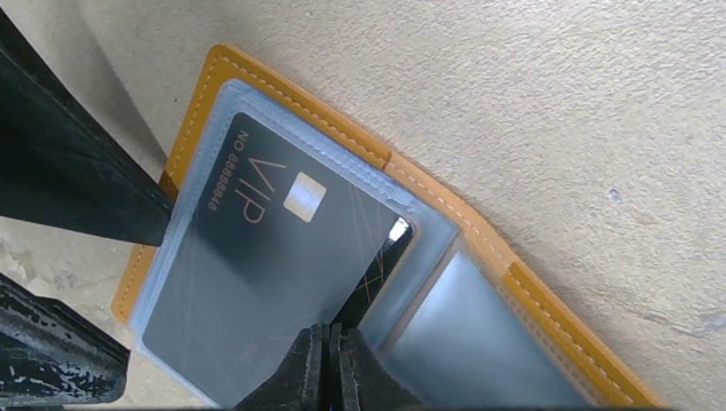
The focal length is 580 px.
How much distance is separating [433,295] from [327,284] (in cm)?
2.7

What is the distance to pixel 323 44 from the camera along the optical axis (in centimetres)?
15.0

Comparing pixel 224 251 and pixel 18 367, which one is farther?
pixel 224 251

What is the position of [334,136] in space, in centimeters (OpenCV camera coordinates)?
(-0.7, -1.7, 14.7)

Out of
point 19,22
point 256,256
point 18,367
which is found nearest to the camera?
point 18,367

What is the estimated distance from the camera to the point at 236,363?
165 millimetres

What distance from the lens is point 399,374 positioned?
14.6 centimetres

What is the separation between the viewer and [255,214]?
15.3 centimetres

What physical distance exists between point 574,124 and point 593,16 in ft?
0.074

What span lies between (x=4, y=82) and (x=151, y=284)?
2.72 inches

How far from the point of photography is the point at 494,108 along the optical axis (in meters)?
0.135

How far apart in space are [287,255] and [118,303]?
8.3 centimetres

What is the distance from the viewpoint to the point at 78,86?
0.632 feet

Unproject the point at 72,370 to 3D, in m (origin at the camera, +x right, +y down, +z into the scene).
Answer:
(-0.058, 0.033, 0.113)

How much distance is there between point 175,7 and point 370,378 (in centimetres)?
12.5

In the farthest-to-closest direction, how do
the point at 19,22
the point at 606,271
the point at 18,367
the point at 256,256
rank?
the point at 19,22, the point at 256,256, the point at 606,271, the point at 18,367

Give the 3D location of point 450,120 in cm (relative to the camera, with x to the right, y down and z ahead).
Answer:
(2.1, -2.0, 14.0)

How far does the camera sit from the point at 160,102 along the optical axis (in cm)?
17.8

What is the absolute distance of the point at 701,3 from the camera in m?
0.114

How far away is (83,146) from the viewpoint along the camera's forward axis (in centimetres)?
14.4

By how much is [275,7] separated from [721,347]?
0.436 ft

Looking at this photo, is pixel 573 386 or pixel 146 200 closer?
pixel 573 386

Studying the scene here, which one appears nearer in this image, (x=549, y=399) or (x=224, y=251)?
(x=549, y=399)
